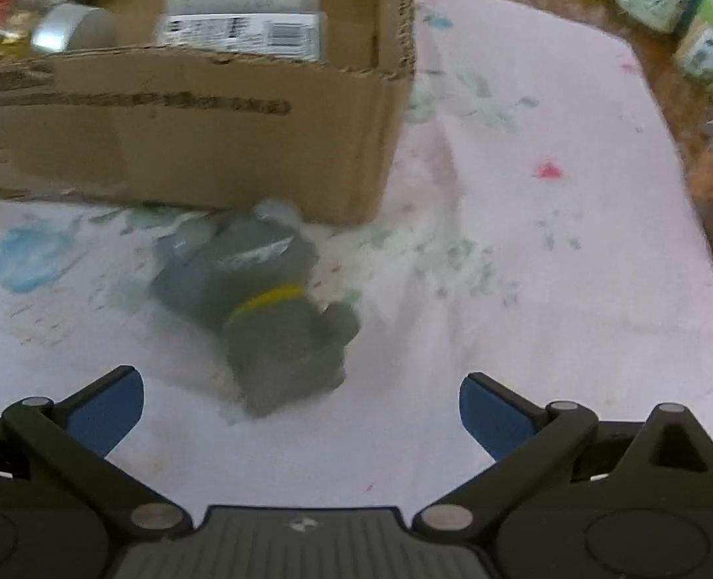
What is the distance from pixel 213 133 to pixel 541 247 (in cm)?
14.8

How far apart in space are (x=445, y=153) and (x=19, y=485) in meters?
0.218

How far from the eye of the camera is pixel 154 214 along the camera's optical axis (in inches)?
7.35

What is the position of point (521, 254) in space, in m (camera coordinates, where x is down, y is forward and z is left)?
(-0.015, 0.208, -0.073)

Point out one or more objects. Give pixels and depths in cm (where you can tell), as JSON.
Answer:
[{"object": "yellow band", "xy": [262, 303]}, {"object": "box", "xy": [121, 125], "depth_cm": 14.4}]

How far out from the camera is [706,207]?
0.793 feet

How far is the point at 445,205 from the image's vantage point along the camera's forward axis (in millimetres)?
213

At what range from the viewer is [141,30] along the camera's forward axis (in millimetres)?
225

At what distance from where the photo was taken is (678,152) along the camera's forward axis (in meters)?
0.273

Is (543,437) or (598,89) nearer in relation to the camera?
(543,437)

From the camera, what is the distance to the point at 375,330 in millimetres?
180

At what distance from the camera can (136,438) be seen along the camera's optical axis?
14.7cm

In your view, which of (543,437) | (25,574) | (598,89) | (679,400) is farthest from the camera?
(598,89)

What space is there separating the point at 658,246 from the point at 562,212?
0.207ft

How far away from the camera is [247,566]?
4.8 centimetres

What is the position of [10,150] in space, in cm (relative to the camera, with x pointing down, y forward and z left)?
(-5.3, 15.1, 13.4)

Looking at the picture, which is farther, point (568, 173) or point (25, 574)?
point (568, 173)

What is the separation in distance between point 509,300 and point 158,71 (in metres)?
0.155
